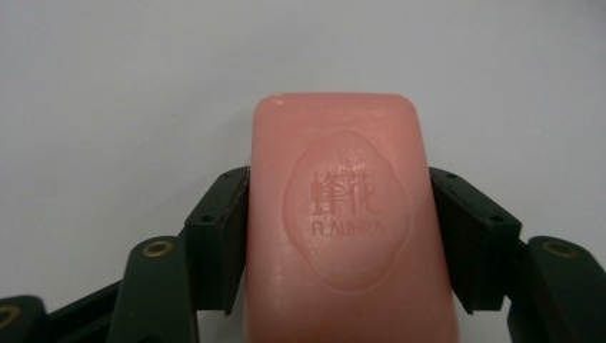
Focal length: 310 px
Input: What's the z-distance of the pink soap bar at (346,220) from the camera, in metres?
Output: I'd estimate 0.076 meters.
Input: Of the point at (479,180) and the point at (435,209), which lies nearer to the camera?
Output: Closer: the point at (435,209)
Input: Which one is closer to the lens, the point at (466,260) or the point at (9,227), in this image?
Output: That would be the point at (466,260).
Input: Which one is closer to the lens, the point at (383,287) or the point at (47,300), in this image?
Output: the point at (383,287)
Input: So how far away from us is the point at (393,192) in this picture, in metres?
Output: Depth: 0.079 meters.
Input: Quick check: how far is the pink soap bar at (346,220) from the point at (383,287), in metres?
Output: The distance is about 0.017 meters.
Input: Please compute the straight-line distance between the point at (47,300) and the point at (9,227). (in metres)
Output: Somewhere around 0.030 meters.
